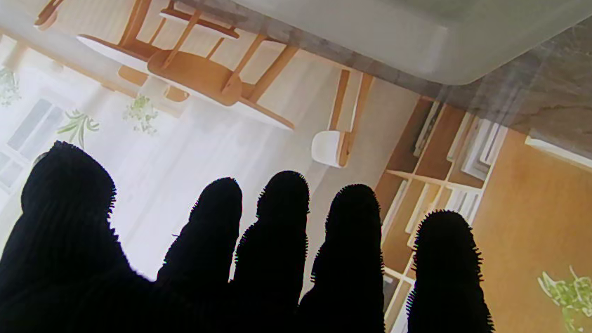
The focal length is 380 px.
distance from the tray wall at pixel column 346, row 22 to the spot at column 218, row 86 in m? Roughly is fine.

0.29

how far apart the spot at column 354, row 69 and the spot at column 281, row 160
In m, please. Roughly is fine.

0.17

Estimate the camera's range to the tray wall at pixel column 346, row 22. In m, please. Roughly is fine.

0.31

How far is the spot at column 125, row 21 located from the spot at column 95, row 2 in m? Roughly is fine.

0.07

